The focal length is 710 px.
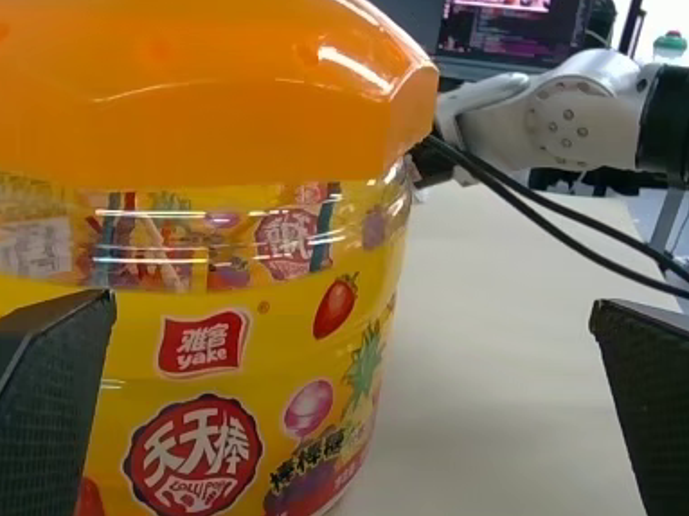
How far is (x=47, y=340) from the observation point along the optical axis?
7.5 cm

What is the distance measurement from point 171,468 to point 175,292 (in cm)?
4.3

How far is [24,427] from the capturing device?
0.067 m

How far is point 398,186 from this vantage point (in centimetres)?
17.1

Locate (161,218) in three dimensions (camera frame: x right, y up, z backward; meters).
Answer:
(-0.036, 0.008, -0.136)

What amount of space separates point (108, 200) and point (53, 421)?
0.222ft

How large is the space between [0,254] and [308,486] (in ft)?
0.306

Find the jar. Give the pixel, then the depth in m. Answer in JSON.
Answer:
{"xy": [162, 308], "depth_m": 0.142}

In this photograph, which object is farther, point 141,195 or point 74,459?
point 141,195

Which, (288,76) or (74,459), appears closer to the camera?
(74,459)

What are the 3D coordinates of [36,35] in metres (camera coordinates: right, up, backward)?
(-0.056, 0.041, -0.126)

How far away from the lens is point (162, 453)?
0.504 feet

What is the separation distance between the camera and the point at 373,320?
17.7cm

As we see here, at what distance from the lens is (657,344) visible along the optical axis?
3.38 inches

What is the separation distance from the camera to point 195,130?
0.130 m

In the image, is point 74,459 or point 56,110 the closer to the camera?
point 74,459

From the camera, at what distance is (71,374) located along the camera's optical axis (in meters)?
0.082

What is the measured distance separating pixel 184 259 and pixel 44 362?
67 mm

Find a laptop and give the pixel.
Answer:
[506,17]
